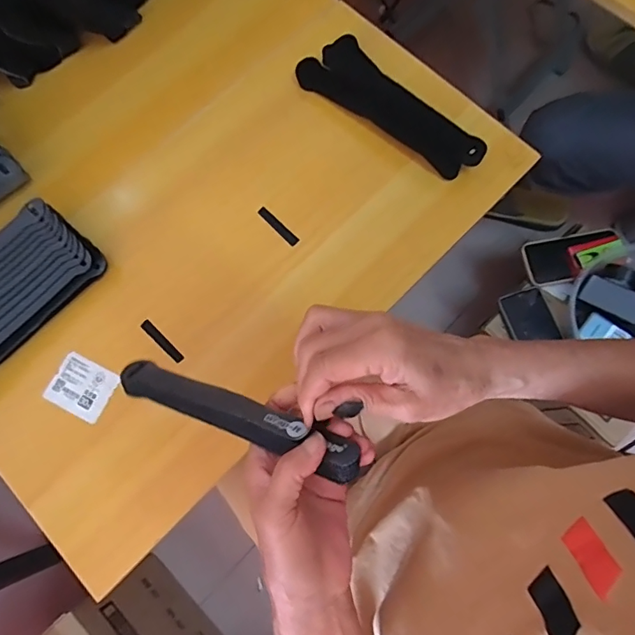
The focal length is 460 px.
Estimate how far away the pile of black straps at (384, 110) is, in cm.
48.2
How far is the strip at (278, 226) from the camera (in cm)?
47.1
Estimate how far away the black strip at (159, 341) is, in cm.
44.4
